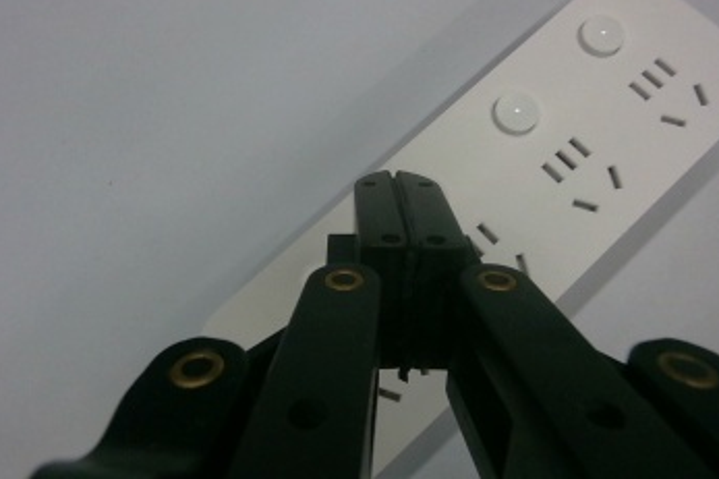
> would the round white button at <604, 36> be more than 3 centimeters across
No.
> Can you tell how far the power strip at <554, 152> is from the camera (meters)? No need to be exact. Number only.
0.14
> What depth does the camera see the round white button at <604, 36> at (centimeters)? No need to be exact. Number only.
15
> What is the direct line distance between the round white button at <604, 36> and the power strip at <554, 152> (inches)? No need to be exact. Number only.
2
